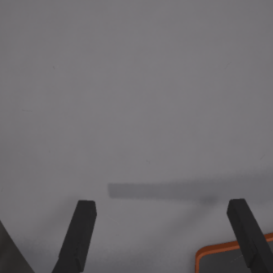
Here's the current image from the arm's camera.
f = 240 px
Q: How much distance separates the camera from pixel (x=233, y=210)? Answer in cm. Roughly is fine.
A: 12
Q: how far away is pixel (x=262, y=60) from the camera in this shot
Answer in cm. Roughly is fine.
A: 12
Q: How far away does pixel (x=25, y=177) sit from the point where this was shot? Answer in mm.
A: 148
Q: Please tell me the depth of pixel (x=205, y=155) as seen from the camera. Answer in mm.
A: 139
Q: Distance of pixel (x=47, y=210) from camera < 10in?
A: Yep
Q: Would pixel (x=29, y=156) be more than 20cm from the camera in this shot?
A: Nope
